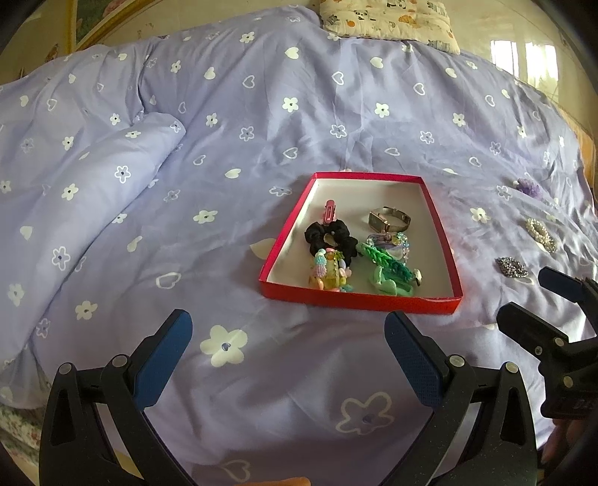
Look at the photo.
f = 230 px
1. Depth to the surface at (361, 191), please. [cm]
The surface at (361, 191) sits about 39.7 centimetres away.
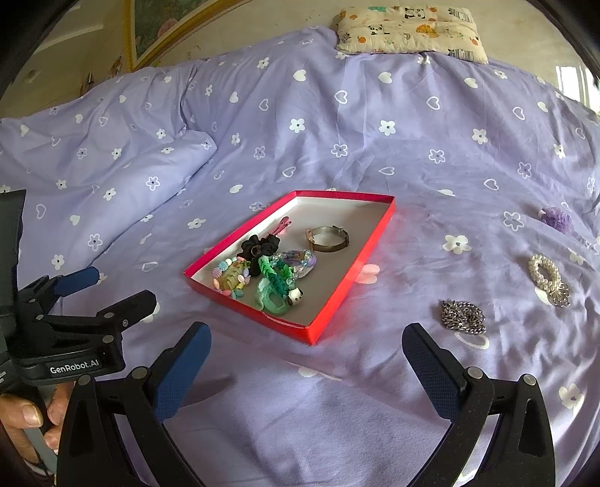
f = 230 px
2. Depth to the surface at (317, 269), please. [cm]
The surface at (317, 269) sits about 28.3 centimetres away.
